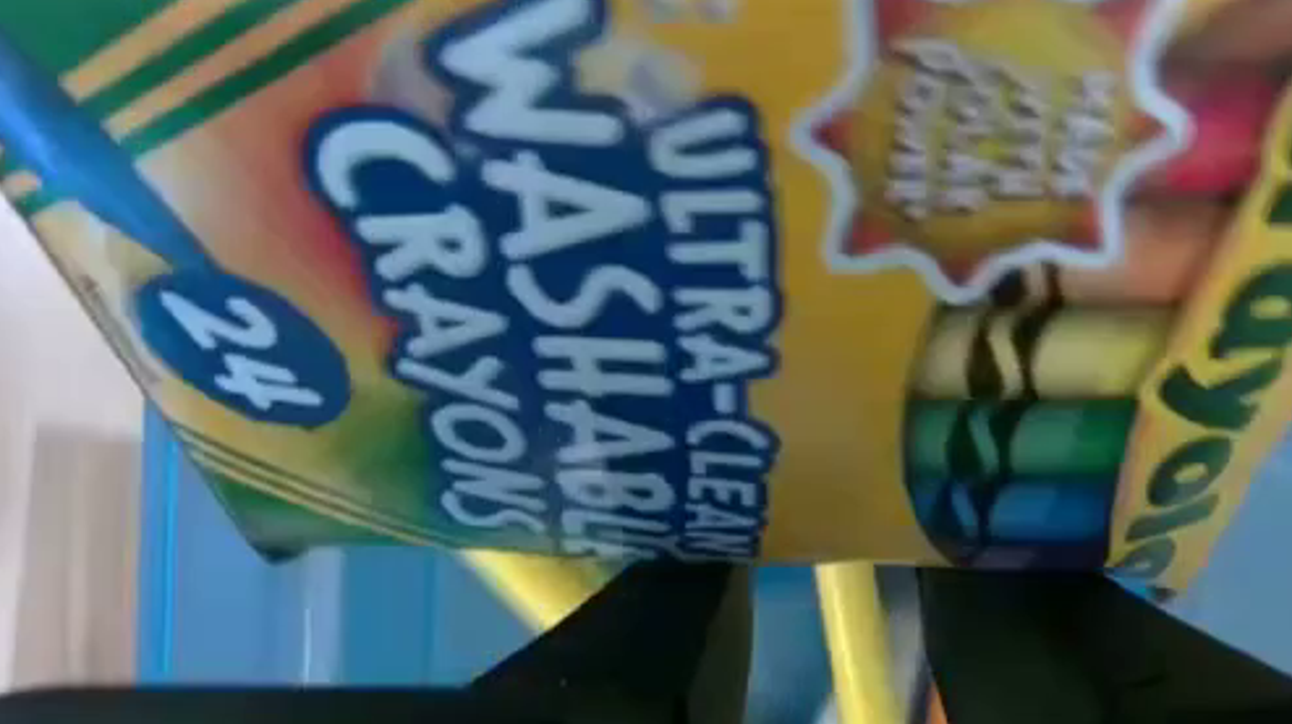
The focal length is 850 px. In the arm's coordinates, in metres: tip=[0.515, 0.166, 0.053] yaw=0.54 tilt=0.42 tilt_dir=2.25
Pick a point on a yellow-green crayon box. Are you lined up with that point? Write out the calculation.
Yellow-green crayon box: at (775, 213)
Going straight down, the gripper lands at: (837, 517)
Gap right in the picture ≈ -0.006 m
Gap up in the picture ≈ 0.025 m
Picture right, in the arm's axes = (cos(yaw), sin(yaw)) = (cos(0.54), sin(0.54)) = (0.858, 0.514)
Picture up, in the arm's axes = (-sin(yaw), cos(yaw)) = (-0.514, 0.858)
Move = gap right × picture right + gap up × picture up = -0.006 × (0.858, 0.514) + 0.025 × (-0.514, 0.858) = (-0.018, 0.018) m
New position = tip + move = (0.515, 0.166) + (-0.018, 0.018) = (0.497, 0.184) m
Length of the move = √((-0.018)² + 0.018²) = 0.025 m
Lined up (within 0.02 m)? 0.025 ≥ 0.02, so no
